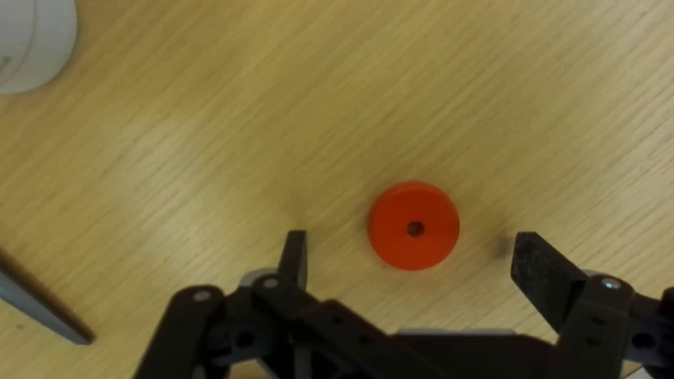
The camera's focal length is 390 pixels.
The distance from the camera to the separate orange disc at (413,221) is 15.5 centimeters.
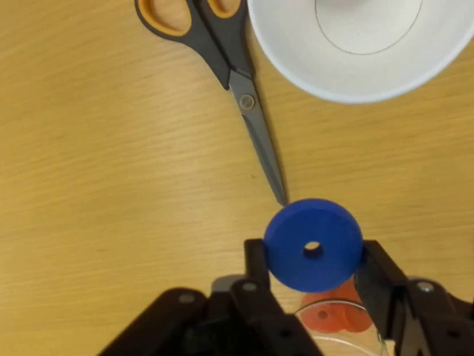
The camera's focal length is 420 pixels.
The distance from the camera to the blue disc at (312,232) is 15.2 centimeters.
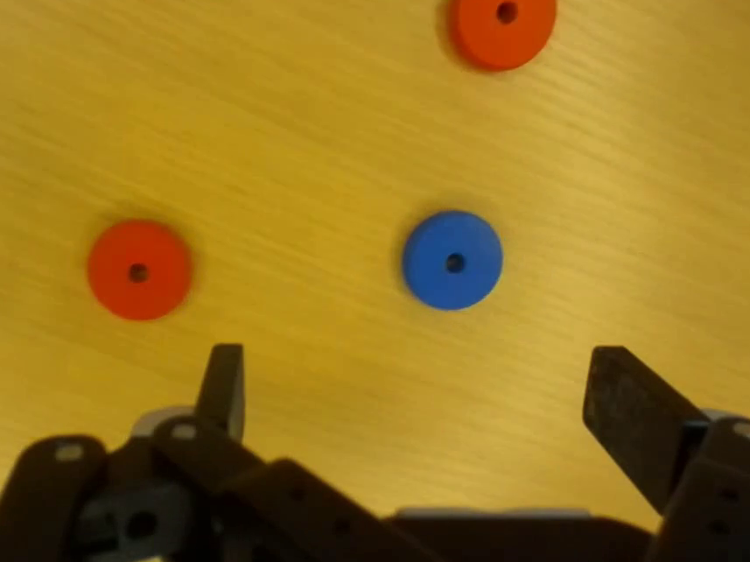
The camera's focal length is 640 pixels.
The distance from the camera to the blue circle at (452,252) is 24.3 centimeters.
